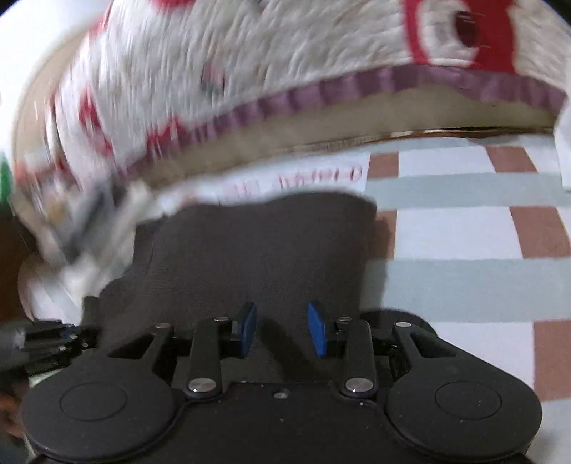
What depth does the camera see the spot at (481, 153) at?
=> 26.8 centimeters
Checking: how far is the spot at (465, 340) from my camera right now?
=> 15.9 centimeters
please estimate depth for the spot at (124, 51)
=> 38.7 centimeters
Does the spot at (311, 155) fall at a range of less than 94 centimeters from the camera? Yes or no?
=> yes
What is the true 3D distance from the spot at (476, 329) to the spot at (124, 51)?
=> 74.0 centimeters
